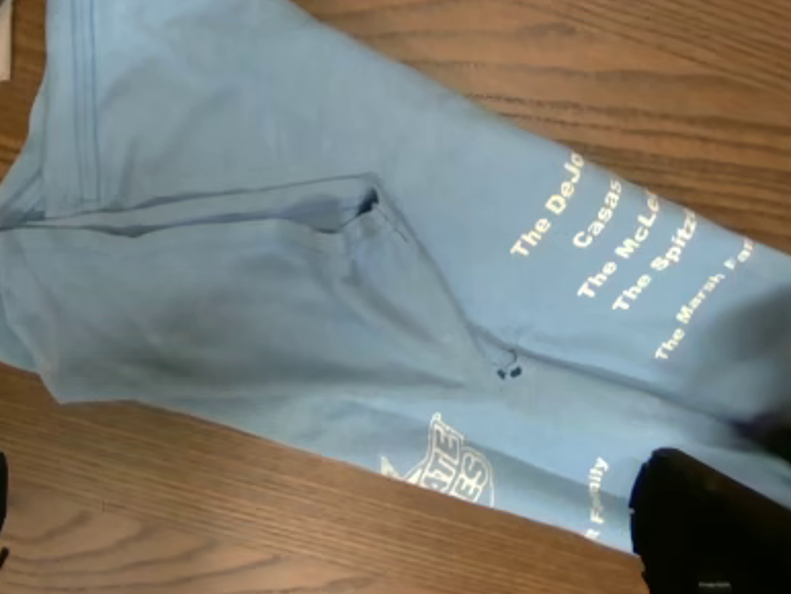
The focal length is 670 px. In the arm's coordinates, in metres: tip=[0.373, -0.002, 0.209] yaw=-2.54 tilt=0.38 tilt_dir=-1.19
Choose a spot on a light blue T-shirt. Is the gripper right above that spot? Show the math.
Light blue T-shirt: pixel (283, 252)
Going straight down, the gripper lands at: (283, 273)
Error right in the image ≈ 0.000 m
Error up in the image ≈ 0.010 m
Image right, in the arm's axes = (cos(yaw), sin(yaw)) = (cos(-2.54), sin(-2.54)) = (-0.824, -0.566)
Image up, in the arm's axes = (-sin(yaw), cos(yaw)) = (0.566, -0.824)
Move = error right · image right + error up · image up = 0.000 · (-0.824, -0.566) + 0.010 · (0.566, -0.824) = (0.006, -0.008) m
Target = tip + move = (0.373, -0.002) + (0.006, -0.008) = (0.379, -0.010) m
Distance to move = √(0.006² + (-0.008)²) = 0.010 m
Lined up (within 0.02 m)? 0.010 < 0.02, so yes
